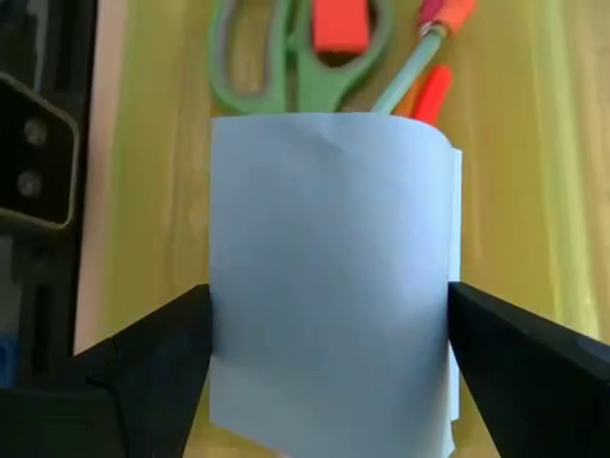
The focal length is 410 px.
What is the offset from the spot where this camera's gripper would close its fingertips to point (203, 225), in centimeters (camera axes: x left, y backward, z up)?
(4.9, -5.4, 2.0)

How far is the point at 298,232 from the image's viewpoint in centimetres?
8.7

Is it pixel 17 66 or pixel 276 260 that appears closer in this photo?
pixel 276 260

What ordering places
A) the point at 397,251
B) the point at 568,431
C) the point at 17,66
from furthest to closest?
the point at 17,66 > the point at 397,251 > the point at 568,431

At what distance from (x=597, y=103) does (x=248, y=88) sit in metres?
0.146

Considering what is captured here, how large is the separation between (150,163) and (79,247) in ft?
0.143

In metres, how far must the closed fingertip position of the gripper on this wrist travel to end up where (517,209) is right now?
0.098

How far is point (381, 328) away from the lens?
0.282 feet

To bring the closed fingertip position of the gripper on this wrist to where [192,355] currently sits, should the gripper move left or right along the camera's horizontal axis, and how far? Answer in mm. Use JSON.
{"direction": "left", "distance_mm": 32}

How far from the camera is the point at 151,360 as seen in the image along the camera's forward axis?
0.068m

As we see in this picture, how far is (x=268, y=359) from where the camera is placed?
0.091 meters

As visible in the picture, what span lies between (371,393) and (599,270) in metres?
0.126

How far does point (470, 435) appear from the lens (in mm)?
145

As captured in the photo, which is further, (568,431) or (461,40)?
(461,40)

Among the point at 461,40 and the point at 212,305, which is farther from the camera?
the point at 461,40

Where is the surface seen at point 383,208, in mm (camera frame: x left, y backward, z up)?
(-16, -86, 4)

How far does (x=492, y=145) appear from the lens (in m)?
0.169

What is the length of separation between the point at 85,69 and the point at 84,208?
2.38 inches

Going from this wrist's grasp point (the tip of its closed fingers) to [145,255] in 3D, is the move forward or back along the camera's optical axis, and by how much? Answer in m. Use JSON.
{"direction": "forward", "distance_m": 0.052}

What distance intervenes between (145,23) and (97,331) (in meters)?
0.132

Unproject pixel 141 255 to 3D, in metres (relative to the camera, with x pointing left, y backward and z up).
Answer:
(0.064, -0.161, -0.010)

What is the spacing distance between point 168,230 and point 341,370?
103 millimetres

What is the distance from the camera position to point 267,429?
9.5 centimetres

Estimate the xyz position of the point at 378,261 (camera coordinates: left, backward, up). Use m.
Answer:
(-0.015, -0.086, -0.007)

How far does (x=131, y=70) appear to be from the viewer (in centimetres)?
17.5

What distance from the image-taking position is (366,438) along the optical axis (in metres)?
0.087

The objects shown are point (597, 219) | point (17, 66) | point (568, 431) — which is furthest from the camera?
point (597, 219)
